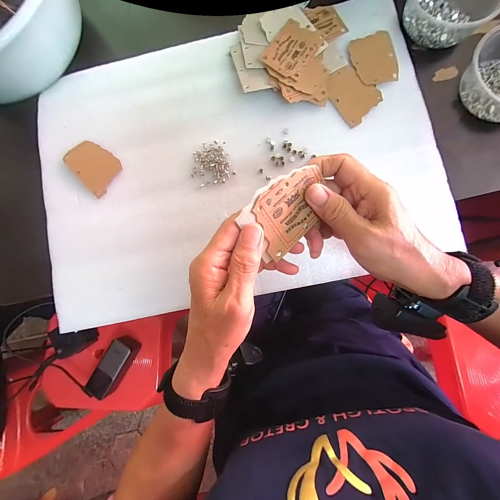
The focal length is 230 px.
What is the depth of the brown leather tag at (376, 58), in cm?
30.6
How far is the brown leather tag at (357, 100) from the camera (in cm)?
30.4
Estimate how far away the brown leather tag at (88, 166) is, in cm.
31.6
